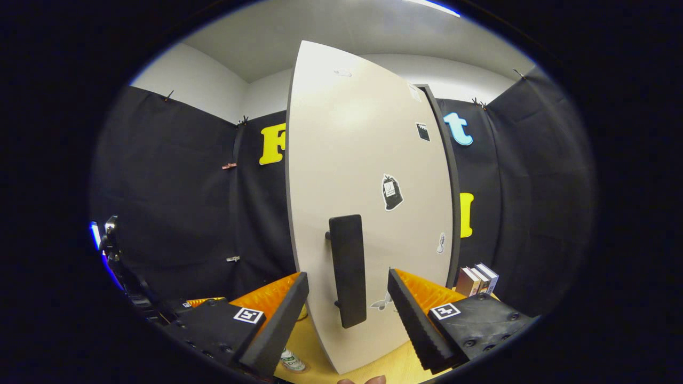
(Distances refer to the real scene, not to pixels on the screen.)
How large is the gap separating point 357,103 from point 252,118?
49.14 inches

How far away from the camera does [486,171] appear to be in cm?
82.2

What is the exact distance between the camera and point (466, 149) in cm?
86.8

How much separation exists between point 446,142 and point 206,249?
1.286 metres

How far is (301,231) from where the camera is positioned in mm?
156

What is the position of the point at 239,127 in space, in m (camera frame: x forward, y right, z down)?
(1.027, -0.781, -0.591)

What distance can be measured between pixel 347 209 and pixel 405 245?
12.9 centimetres

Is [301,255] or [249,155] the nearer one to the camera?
[301,255]

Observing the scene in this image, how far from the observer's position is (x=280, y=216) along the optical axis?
932 millimetres

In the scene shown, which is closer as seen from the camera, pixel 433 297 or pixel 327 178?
pixel 433 297

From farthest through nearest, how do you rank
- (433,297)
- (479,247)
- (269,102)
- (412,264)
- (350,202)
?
(269,102) > (479,247) > (412,264) > (350,202) > (433,297)

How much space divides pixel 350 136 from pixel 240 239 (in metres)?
0.972

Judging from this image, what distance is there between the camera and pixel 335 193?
0.182 metres

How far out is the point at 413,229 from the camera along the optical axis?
0.259 meters

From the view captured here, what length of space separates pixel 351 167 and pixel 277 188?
84.0 cm

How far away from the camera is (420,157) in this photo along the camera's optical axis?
290 millimetres

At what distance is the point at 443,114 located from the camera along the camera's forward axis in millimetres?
916

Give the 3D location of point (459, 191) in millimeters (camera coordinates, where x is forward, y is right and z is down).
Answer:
(359, 292, -12)

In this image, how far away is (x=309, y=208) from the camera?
16.4 cm

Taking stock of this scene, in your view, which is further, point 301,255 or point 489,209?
point 489,209

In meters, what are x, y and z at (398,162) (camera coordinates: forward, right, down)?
(0.250, 0.087, -0.058)

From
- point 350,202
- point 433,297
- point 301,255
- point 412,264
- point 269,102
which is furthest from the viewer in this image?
point 269,102

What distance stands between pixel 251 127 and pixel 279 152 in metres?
0.387
